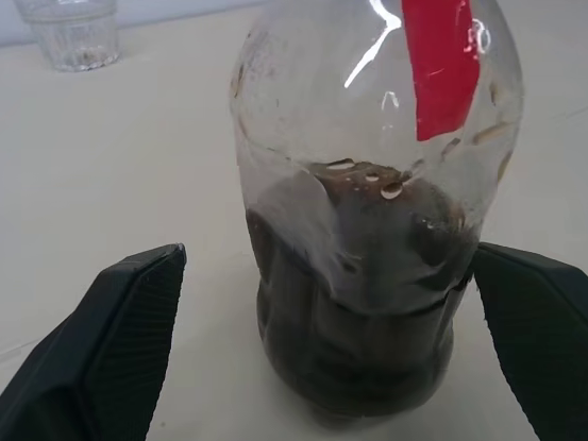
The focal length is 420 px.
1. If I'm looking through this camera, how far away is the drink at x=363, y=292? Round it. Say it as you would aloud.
Nine centimetres
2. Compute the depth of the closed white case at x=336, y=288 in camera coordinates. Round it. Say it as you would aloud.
Not in the image
